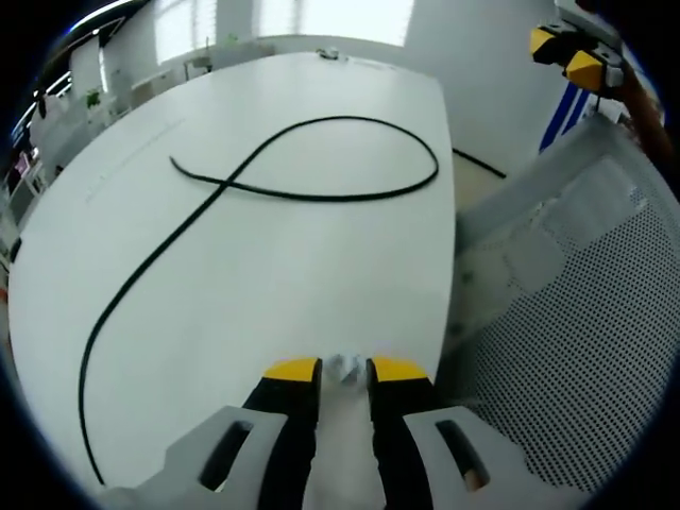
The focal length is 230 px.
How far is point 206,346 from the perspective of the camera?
0.443 ft

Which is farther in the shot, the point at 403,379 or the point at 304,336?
the point at 304,336

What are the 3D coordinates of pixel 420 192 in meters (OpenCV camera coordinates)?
(0.096, -0.081, 0.262)

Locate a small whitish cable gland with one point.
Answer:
[342,367]

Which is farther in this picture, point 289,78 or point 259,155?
point 289,78

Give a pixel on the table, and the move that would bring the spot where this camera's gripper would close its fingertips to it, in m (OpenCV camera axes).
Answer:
(320,276), offset (-0.022, -0.043, 0.065)

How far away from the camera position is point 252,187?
0.725 ft

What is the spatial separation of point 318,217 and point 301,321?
0.104 metres

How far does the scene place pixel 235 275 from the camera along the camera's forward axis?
17.0 cm

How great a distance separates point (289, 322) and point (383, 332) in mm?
70

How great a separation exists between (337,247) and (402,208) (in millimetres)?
93

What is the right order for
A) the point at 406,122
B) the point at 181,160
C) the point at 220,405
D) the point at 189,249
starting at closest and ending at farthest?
the point at 220,405, the point at 189,249, the point at 181,160, the point at 406,122

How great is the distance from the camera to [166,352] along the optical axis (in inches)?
4.87

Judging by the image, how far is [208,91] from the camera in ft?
1.557

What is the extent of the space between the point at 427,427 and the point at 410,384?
2.8 cm

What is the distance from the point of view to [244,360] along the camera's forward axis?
136 mm

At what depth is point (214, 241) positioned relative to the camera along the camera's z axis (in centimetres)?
18.5

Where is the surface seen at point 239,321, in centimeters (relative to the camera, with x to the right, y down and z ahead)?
(-7.8, 4.8, 15.1)

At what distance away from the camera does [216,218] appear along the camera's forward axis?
7.87 inches
